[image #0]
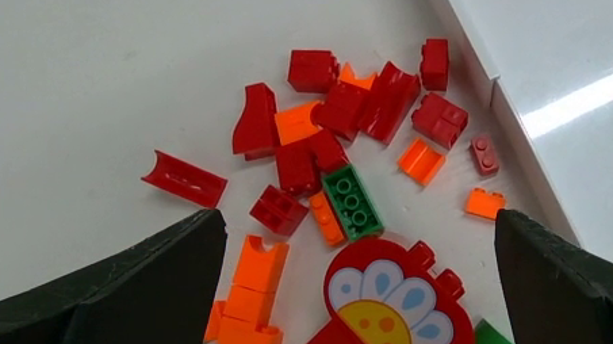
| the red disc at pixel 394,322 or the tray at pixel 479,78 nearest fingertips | red disc |
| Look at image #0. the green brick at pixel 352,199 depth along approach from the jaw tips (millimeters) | 56 |
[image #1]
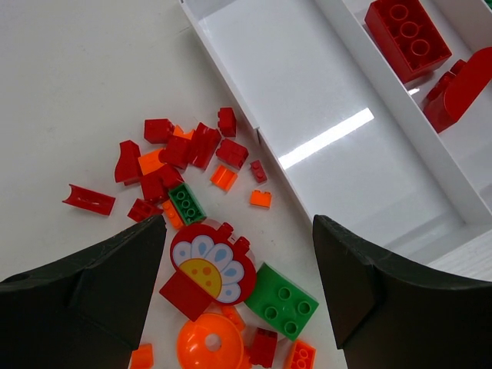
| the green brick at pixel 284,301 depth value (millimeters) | 206 |
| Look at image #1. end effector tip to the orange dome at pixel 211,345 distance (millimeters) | 119 |
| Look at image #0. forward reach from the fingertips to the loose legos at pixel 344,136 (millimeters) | 80 |
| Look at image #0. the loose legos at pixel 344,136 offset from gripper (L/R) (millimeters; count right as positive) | -8 |
